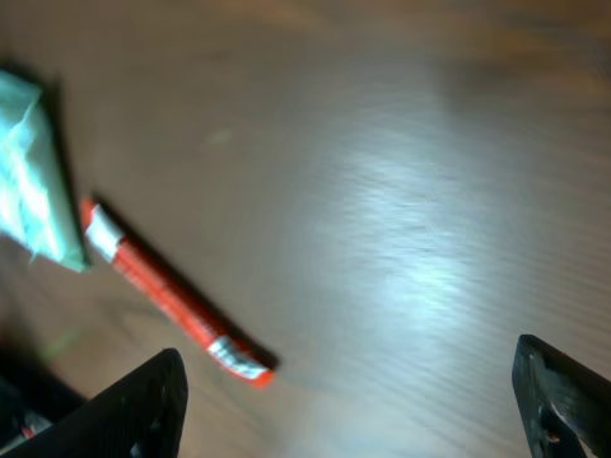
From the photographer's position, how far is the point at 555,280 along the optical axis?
144mm

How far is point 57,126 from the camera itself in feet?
0.82

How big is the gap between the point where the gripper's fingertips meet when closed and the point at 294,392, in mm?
170

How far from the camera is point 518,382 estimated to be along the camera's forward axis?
90 millimetres

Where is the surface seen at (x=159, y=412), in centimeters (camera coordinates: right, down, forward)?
(-2.9, 3.7, 8.6)

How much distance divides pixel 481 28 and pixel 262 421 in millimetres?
264

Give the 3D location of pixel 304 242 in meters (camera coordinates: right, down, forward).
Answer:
(0.000, 0.006, 0.196)

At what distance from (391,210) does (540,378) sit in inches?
3.75

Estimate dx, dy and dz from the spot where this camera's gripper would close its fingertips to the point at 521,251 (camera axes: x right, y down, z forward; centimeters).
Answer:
(7.2, -2.6, 5.1)

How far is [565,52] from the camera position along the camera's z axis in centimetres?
11.4

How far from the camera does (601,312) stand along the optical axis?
140 mm

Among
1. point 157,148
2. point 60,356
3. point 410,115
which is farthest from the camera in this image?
point 60,356

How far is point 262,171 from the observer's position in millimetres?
189

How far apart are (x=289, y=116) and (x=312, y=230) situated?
0.05 meters

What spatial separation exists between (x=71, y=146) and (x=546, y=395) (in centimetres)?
26.6

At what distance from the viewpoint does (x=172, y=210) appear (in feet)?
0.76

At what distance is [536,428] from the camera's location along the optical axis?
8.1 cm

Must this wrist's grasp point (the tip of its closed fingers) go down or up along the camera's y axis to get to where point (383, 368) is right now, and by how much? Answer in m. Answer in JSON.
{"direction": "down", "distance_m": 0.036}

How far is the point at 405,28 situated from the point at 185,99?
0.11m

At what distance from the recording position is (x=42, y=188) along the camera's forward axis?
0.821 feet

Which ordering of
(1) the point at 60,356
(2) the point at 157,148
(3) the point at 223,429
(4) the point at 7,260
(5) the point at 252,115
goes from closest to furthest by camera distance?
(5) the point at 252,115, (2) the point at 157,148, (3) the point at 223,429, (4) the point at 7,260, (1) the point at 60,356

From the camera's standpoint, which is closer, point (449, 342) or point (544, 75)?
point (544, 75)

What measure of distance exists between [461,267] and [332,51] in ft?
0.32

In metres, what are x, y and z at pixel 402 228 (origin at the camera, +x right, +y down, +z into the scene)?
(0.040, 0.000, 0.166)

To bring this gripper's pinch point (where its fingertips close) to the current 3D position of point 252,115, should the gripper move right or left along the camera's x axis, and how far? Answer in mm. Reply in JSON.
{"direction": "left", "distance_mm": 30}

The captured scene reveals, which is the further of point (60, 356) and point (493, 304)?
point (60, 356)
